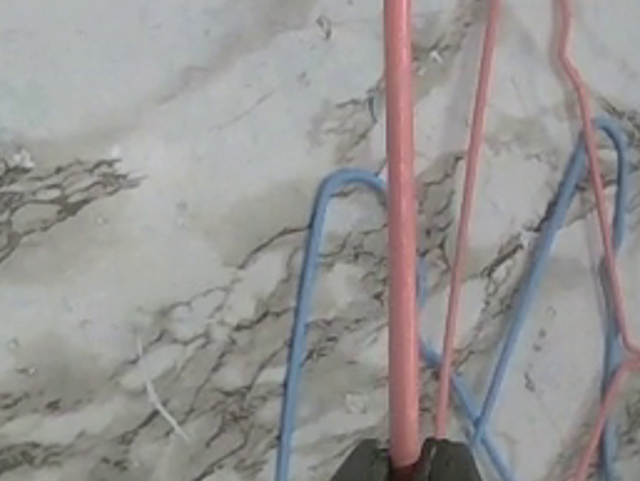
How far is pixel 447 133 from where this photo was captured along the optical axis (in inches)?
16.58

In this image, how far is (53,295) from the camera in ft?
1.028

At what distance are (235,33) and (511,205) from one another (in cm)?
15.0

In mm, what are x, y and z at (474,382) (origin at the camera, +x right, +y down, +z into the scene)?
(67, 61, 414)

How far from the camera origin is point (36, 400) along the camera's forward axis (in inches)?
12.04

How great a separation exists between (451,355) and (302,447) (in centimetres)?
7.6

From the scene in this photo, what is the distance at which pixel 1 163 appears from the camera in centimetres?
31.0

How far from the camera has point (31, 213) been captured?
0.313m

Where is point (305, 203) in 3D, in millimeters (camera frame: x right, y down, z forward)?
(-5, -13, 373)

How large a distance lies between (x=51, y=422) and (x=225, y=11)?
15.5 centimetres

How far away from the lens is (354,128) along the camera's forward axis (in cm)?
39.1

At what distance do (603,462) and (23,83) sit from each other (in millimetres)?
308

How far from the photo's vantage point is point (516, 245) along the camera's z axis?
17.29 inches

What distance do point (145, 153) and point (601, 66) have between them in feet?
0.848

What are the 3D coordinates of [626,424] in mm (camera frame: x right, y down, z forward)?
(154, 92, 471)

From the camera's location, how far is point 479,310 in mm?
421

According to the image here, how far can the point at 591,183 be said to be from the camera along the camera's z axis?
1.555 feet
